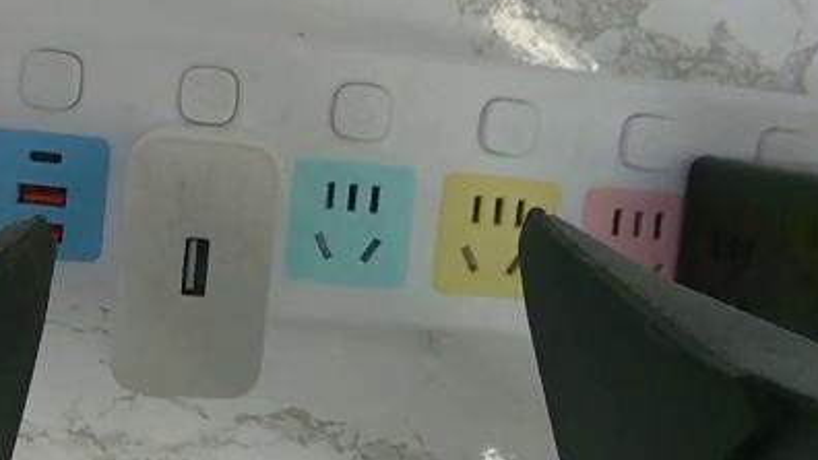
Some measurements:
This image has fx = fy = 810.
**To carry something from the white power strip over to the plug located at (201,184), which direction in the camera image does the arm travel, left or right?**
Left.

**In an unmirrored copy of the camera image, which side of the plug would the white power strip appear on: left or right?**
Right.

